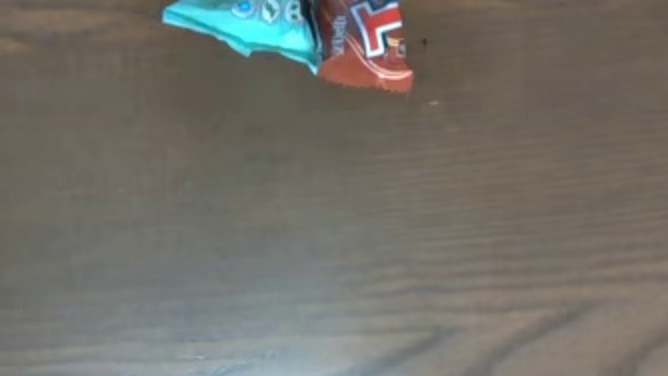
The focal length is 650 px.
How far does the camera sit from the surface at (339, 85) (meters)? 0.363 metres
Could you work out the distance between the surface at (339, 85) and the surface at (377, 171) (meters)? 0.052 metres
What's the camera's distance to the surface at (397, 137) (meters)? 0.366 metres
Based on this photo, what's the distance between the surface at (171, 323) and the surface at (397, 137) (meters)? 0.159 metres
In this picture, how far from the camera is the surface at (171, 323) (meters)? 0.338 metres
